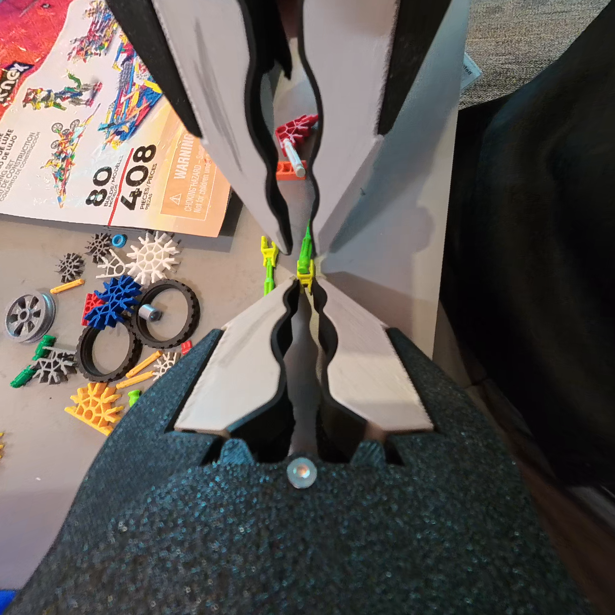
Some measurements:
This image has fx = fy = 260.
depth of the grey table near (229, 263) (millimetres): 167
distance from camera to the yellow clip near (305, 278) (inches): 5.8
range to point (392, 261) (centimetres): 14.7
